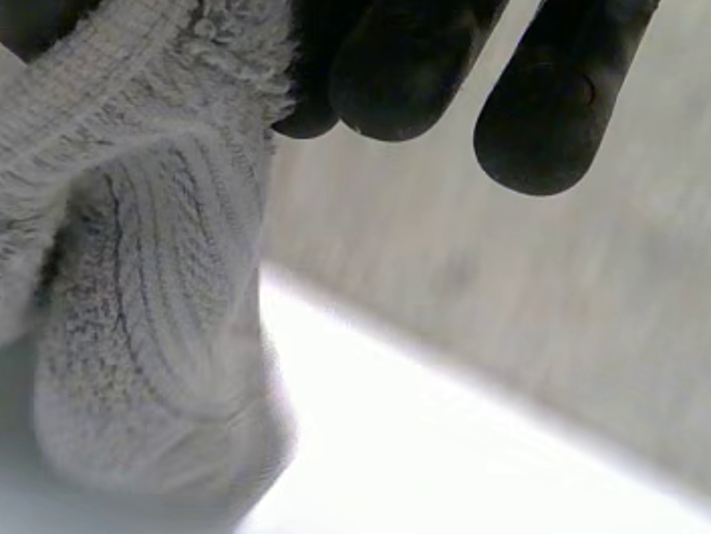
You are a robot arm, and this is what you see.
what is distance of point 494,250 to the camera

I'd say 61.7 centimetres.

camera to point 430,399 distance pls

Estimated at 59.2 centimetres.

Let me know the depth of point 311,484.

46.3 centimetres, roughly.

How far off is point 597,385 from whoever took this picture?

Estimated at 61.9 centimetres.

